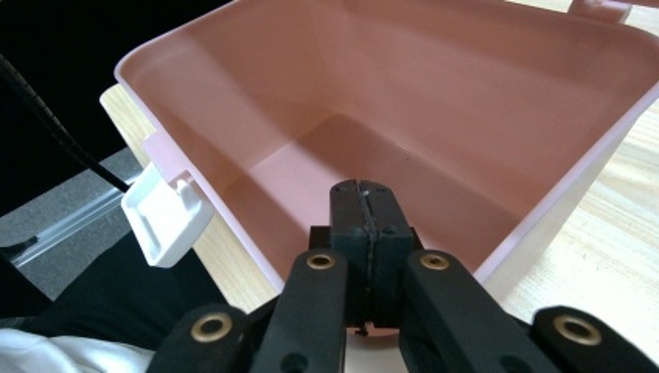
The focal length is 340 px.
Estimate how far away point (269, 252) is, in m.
0.240
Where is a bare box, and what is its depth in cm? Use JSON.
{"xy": [389, 100], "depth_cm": 26.0}
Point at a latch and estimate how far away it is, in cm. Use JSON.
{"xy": [167, 213], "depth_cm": 13.8}
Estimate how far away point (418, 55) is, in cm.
21.0
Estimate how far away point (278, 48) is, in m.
0.252
